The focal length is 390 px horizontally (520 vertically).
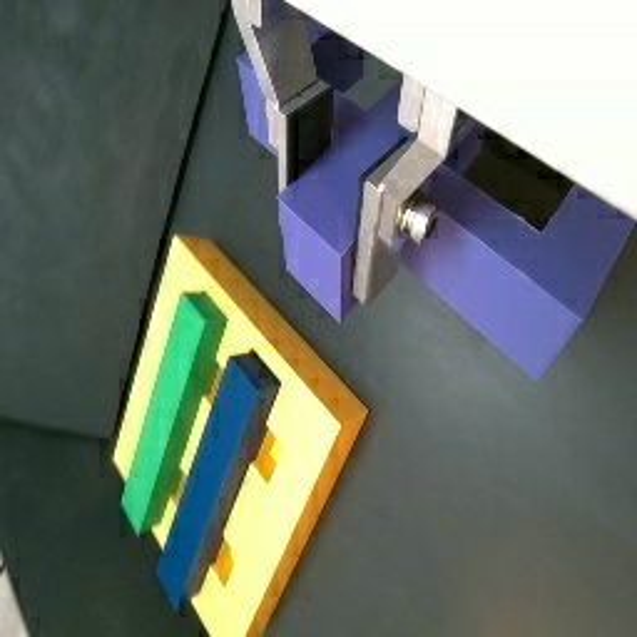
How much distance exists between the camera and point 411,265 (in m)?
0.165

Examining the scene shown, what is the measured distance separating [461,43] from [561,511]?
0.919 ft

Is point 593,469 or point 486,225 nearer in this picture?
point 486,225

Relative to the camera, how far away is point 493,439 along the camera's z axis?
0.287 metres

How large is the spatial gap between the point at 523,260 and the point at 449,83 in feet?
0.251

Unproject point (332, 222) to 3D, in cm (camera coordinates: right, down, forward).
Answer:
(0.8, -2.7, 14.1)

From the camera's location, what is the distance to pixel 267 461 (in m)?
0.362

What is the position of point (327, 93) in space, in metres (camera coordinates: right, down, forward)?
(0.006, -0.063, 0.143)

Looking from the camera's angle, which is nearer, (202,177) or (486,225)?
(486,225)

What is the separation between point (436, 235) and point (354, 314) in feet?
0.662

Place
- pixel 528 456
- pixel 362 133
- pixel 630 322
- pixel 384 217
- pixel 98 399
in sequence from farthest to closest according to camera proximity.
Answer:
pixel 98 399 > pixel 528 456 > pixel 630 322 > pixel 362 133 > pixel 384 217

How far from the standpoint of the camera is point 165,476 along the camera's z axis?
1.294 ft

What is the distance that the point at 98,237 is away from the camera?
1.540 ft

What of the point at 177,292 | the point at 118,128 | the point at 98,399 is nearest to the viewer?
the point at 177,292

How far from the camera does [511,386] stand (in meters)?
0.280

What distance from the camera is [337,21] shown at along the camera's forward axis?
0.277ft

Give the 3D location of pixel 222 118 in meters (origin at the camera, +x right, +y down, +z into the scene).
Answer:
(-0.098, -0.169, 0.431)

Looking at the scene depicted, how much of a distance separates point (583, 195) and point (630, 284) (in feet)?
0.468

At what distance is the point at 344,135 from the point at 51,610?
48.9cm

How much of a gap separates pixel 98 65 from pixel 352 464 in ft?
1.325

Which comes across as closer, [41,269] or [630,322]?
[630,322]

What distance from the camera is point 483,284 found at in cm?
14.1

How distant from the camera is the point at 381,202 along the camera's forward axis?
0.117 meters
